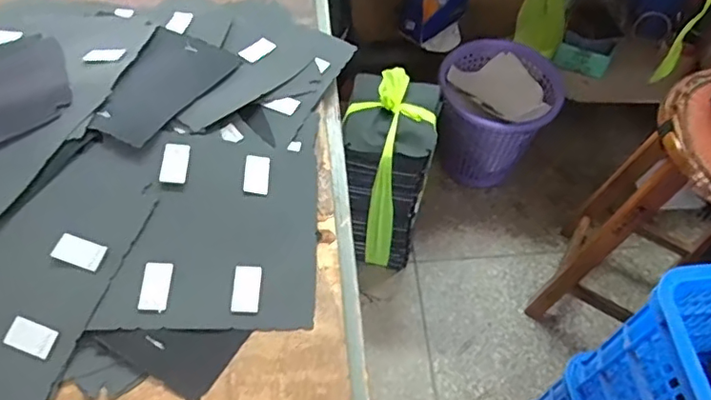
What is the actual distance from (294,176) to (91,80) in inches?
8.34

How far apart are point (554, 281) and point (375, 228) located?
389 millimetres

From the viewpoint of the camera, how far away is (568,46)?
1480 mm

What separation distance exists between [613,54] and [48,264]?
142.7 cm

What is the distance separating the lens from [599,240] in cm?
102.9

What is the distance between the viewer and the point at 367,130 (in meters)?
1.023

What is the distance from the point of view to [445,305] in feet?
4.289

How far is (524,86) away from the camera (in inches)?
55.31

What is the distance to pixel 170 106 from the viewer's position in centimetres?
50.1

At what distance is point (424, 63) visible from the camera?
1.537 m

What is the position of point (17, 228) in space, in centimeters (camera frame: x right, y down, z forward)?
(-26.3, 2.2, 43.2)

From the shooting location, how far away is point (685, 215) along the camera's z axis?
1.420 m

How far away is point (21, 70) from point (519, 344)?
1.091 m

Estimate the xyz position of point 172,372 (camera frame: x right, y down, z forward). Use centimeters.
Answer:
(-13.1, 12.4, 39.8)

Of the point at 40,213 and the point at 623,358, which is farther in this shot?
the point at 623,358

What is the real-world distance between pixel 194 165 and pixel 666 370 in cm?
55.3

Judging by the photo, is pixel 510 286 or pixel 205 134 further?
pixel 510 286

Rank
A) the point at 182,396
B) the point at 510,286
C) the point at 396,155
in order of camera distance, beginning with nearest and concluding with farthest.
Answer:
the point at 182,396
the point at 396,155
the point at 510,286

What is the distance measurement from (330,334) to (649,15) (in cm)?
156.0

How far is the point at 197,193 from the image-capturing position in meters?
0.460

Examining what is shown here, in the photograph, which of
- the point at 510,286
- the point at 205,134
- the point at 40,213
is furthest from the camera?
the point at 510,286

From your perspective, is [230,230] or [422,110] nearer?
[230,230]

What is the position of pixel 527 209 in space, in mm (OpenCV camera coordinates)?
(449, 24, 1451)
